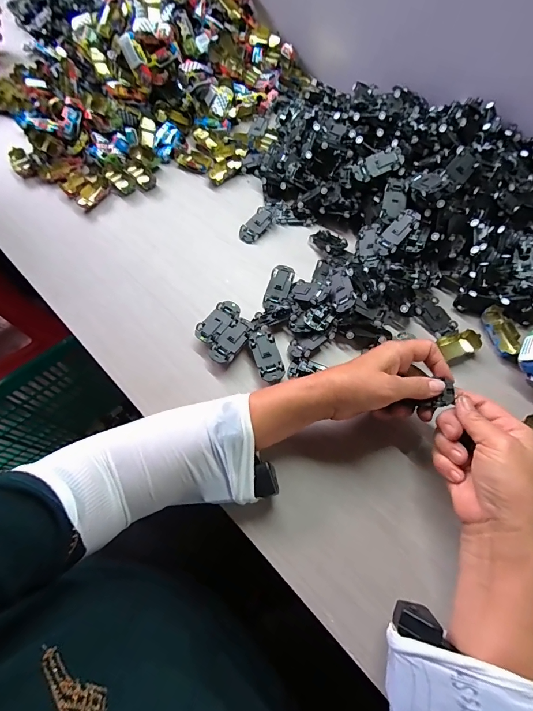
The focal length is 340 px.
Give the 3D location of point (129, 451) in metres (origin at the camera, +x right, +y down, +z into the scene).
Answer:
(-0.121, 0.085, 0.302)

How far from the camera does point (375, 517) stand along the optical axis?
331 mm

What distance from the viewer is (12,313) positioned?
1021 millimetres

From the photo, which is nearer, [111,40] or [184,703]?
[184,703]

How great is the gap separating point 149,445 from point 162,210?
0.388m

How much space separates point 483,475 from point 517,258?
1.029ft

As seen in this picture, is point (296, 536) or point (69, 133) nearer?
point (296, 536)

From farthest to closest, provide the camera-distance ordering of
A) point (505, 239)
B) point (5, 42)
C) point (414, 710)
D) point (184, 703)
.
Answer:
point (5, 42)
point (505, 239)
point (414, 710)
point (184, 703)

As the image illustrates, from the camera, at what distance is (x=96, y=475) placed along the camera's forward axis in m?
0.284

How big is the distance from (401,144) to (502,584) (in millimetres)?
483

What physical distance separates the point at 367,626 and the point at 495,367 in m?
0.307

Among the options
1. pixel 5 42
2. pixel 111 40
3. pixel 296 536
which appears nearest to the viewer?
pixel 296 536

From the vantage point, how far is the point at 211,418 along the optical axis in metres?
0.315

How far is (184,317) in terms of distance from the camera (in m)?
0.449

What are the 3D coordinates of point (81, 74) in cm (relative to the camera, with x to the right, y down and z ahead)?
(-31.1, -47.3, 57.4)

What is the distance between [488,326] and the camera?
413mm

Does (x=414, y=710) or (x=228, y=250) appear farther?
(x=228, y=250)

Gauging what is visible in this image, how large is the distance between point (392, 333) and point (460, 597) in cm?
26.0

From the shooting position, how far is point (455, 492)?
0.956ft

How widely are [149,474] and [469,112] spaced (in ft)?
1.953

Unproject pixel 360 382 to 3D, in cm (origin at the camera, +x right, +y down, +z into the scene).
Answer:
(8.4, 2.5, 30.6)

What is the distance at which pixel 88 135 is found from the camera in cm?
56.8

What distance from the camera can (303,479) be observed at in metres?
0.349
